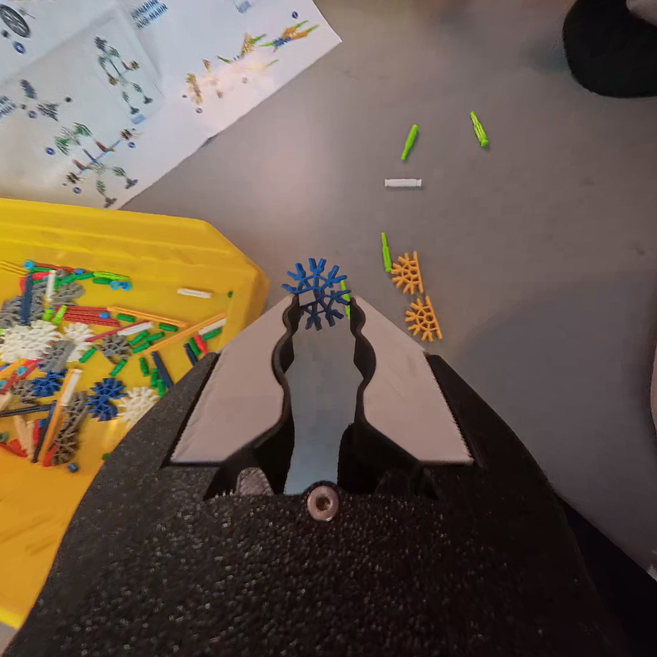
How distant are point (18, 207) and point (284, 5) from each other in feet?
1.118

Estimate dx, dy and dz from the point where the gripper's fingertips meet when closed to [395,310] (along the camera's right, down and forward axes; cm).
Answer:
(5.8, -0.1, 8.6)

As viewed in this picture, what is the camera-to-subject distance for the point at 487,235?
24.1 cm

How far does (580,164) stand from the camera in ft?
0.796

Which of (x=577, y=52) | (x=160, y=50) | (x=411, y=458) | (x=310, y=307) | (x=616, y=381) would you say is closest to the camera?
(x=411, y=458)

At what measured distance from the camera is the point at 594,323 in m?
0.215

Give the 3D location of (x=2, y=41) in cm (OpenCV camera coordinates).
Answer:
(-25.8, -22.7, 21.9)

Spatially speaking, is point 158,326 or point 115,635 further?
point 158,326

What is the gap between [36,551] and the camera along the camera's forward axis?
0.170 meters

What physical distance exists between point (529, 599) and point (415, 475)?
0.025 meters

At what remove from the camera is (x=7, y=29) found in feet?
0.715

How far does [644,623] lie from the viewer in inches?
6.35

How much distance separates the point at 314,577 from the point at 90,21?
43.6 cm

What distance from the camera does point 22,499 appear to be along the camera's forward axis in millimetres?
209

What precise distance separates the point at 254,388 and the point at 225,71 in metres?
0.395

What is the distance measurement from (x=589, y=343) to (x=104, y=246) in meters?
0.379

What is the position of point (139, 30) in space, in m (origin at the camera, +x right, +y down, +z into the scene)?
(-0.192, -0.303, 0.280)

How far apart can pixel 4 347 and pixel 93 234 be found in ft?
0.626

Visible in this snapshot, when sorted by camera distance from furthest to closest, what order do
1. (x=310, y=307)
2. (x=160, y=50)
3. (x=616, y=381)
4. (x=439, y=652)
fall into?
(x=160, y=50) > (x=616, y=381) > (x=310, y=307) > (x=439, y=652)

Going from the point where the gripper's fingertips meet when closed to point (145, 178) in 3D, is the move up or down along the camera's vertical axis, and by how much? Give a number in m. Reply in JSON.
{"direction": "up", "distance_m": 0.151}

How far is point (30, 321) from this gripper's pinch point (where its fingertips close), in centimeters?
32.1

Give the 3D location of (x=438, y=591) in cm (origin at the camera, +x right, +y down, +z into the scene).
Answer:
(1.7, 4.0, 4.2)

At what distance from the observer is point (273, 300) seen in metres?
0.255

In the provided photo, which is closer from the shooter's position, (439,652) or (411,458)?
(439,652)

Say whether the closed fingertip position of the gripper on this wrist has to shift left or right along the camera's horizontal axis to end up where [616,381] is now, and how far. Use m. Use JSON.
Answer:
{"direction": "right", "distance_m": 0.214}

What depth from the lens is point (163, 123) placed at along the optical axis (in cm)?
30.9

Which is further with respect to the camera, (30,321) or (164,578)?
(30,321)
